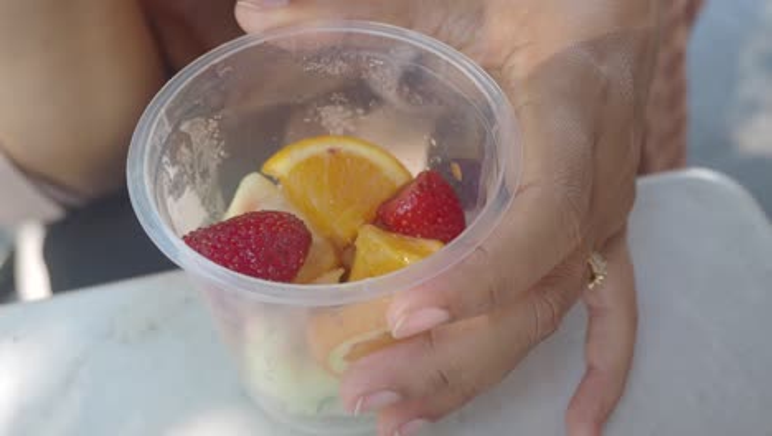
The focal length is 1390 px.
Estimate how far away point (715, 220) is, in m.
0.448
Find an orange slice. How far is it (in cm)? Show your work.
Pixel: (337, 182)
Edges: (263, 170), (396, 190)
Apparent size = √((396 − 263)² + (190 − 170)²) = 134 px
Real size ≈ 3.9 cm
Distance = focal length × real size ÷ apparent size = 1390 × 3.9 ÷ 134 = 40.5 cm
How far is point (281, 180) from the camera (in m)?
0.405
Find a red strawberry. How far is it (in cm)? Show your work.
Pixel: (256, 245)
Edges: (183, 238), (309, 246)
Apparent size = √((309 − 183)² + (246 − 238)²) = 126 px
Real size ≈ 3.3 cm
Distance = focal length × real size ÷ apparent size = 1390 × 3.3 ÷ 126 = 36.4 cm
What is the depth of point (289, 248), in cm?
36.9
